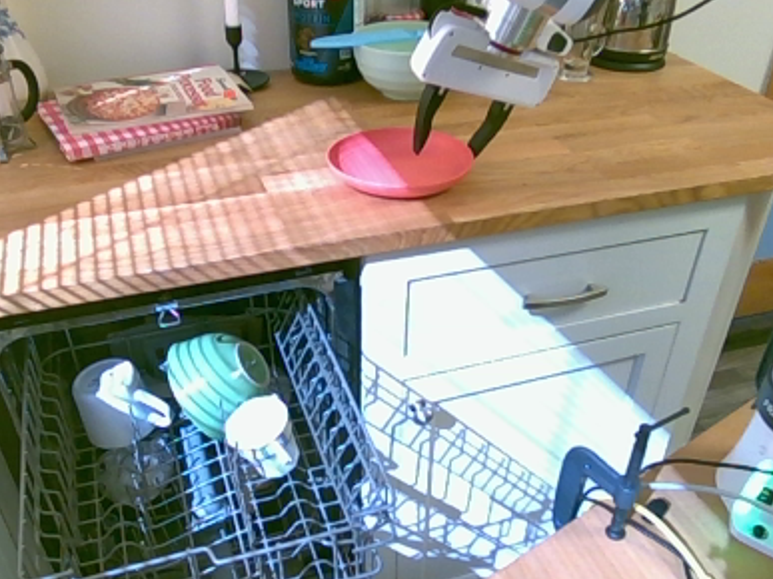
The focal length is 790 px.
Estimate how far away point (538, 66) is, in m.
1.00
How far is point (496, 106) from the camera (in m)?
1.03
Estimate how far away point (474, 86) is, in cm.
97.9
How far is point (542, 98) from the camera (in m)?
1.03
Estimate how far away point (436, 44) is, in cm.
91.9
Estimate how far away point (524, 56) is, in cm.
97.3
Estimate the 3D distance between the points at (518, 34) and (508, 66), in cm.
6.1
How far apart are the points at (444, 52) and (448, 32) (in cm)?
2.4
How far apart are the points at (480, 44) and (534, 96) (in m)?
0.12
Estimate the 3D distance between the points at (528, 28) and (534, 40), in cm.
2.2
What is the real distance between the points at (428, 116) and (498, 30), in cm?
13.1
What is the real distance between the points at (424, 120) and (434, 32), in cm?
11.4
